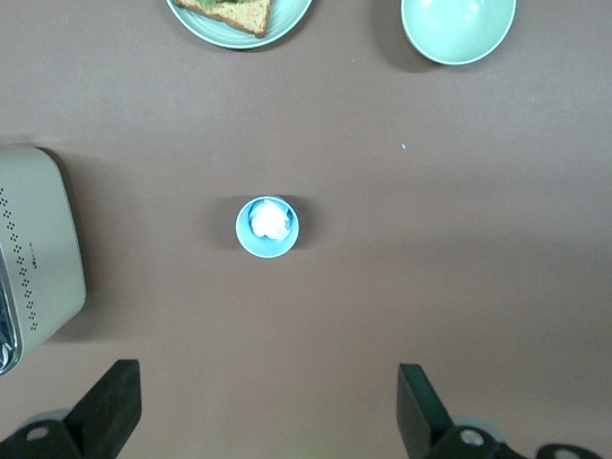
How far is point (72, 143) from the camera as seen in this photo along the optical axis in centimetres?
58.5

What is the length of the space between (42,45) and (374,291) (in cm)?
56.0

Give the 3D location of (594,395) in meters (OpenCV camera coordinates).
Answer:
(0.448, 0.258, 0.687)

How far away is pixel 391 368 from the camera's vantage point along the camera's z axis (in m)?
0.671

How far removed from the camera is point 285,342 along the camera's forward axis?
0.659m

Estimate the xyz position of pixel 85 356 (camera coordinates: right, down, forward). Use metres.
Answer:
(-0.337, 0.194, 0.659)

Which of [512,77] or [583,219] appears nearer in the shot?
[512,77]

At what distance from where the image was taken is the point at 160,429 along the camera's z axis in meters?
0.691

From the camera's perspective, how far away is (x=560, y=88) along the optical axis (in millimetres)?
578

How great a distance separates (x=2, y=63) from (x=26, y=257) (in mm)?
274

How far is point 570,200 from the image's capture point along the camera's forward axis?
0.614 m

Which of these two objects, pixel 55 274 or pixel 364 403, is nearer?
pixel 55 274

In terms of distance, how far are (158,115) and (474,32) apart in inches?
16.53

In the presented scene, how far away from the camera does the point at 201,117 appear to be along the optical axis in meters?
0.581

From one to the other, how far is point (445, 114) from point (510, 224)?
0.184 metres

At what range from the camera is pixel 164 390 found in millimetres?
675

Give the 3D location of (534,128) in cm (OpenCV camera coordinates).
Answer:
(30.8, -13.7, 59.0)

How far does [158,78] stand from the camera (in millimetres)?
568

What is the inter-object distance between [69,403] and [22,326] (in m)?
0.268

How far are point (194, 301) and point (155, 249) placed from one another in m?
0.095

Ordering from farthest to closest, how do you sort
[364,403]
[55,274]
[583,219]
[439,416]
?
[364,403] → [583,219] → [55,274] → [439,416]

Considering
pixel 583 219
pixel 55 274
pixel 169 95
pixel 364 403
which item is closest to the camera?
pixel 55 274
